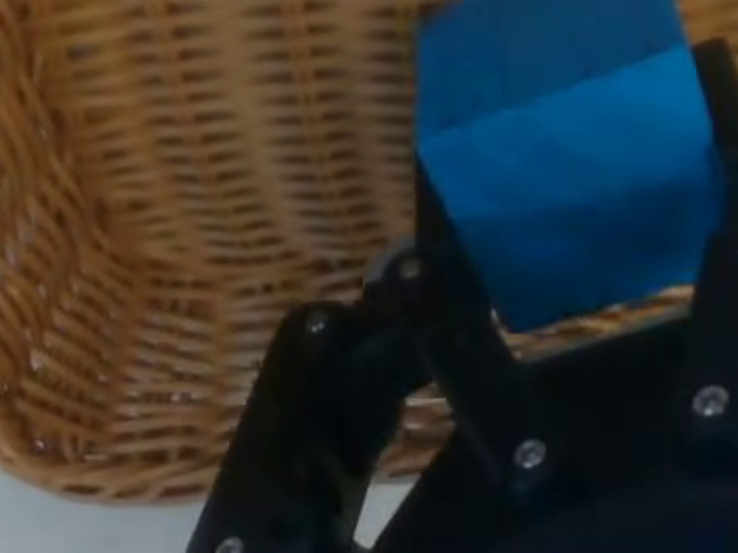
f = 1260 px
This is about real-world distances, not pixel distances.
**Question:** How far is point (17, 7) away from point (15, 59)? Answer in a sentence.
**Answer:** The actual distance between point (17, 7) and point (15, 59) is close to 11 millimeters.

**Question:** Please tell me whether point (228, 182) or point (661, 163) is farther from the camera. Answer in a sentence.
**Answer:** Of point (228, 182) and point (661, 163), the camera is farther from point (228, 182).

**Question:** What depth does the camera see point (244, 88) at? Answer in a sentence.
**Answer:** Relative to the camera, point (244, 88) sits at a depth of 291 millimeters.

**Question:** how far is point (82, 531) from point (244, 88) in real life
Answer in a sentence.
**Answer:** In the real scene, point (244, 88) and point (82, 531) are separated by 188 millimeters, point to point.

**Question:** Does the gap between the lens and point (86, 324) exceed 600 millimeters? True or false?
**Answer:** False.

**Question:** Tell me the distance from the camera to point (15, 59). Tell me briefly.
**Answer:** In camera coordinates, point (15, 59) has a depth of 285 millimeters.

